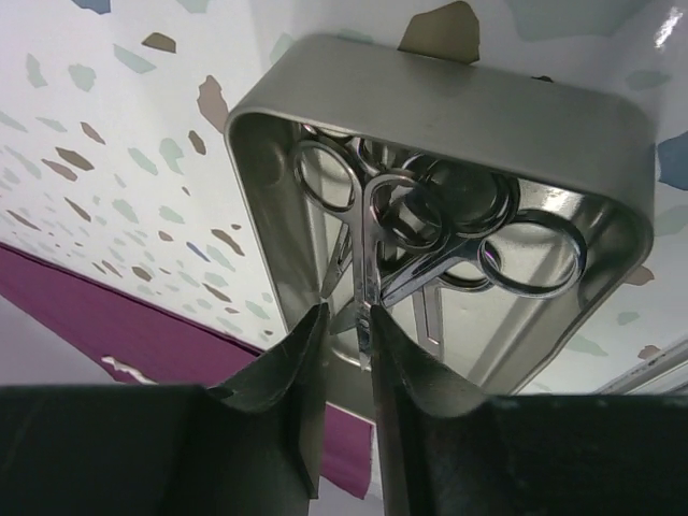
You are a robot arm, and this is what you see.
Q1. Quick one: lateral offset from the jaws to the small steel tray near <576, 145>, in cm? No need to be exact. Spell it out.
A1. four centimetres to the right

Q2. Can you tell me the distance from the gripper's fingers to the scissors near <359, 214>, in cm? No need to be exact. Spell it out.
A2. four centimetres

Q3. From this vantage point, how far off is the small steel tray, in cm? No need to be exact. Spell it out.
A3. seven centimetres

